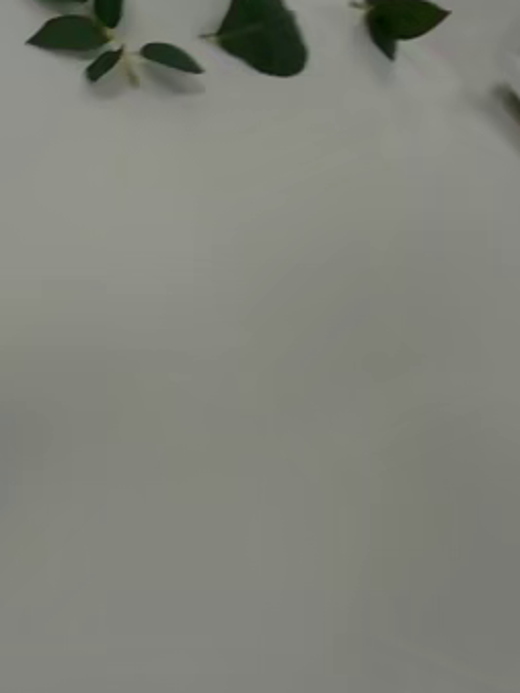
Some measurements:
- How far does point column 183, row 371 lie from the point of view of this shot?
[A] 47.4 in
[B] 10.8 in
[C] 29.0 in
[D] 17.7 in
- [D]
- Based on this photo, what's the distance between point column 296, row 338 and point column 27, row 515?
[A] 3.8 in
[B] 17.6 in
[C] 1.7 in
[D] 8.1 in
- [D]
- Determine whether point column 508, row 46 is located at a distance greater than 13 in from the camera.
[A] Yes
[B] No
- [A]
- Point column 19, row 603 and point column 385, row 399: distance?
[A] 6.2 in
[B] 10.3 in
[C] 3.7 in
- [B]
